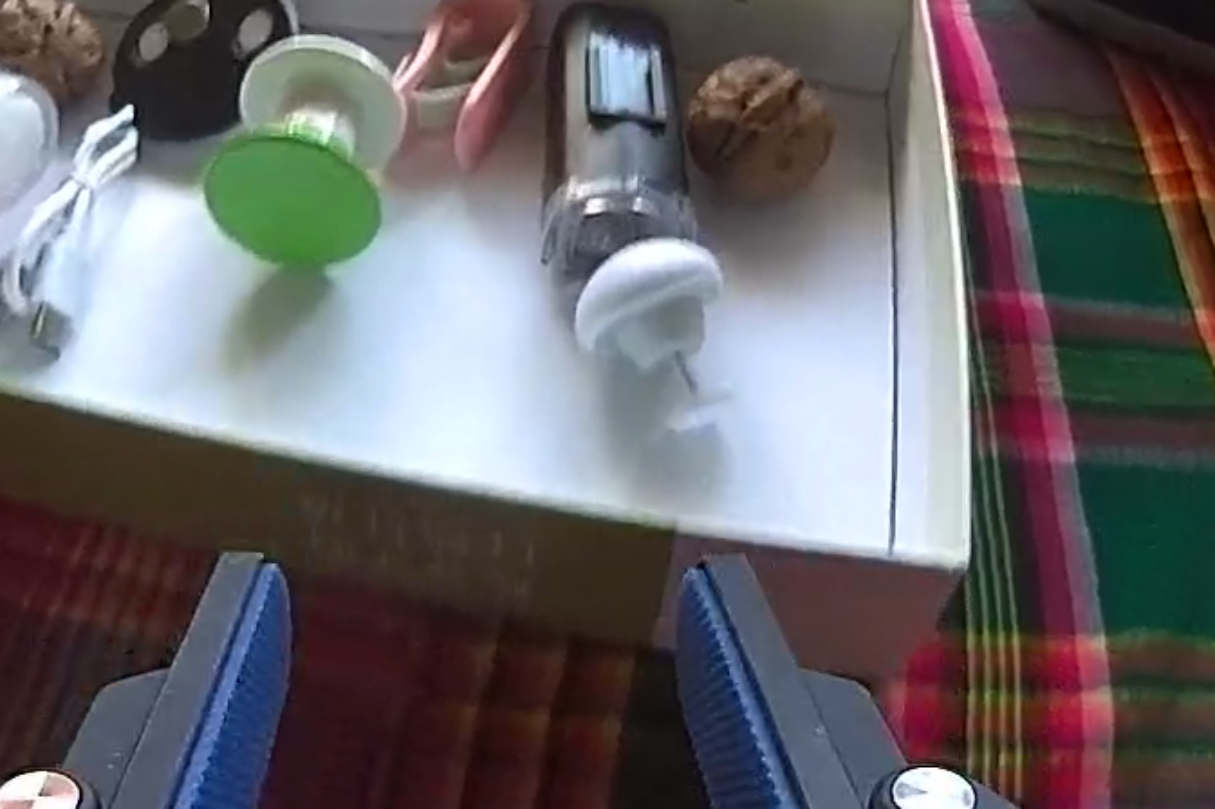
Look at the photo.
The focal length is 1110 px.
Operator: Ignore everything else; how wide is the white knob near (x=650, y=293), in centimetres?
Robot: around 2.1 centimetres
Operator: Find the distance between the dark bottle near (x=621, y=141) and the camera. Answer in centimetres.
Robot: around 20.4 centimetres
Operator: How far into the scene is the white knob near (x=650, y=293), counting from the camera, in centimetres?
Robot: around 18.1 centimetres
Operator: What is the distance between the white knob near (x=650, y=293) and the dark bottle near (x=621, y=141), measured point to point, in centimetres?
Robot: around 3.6 centimetres
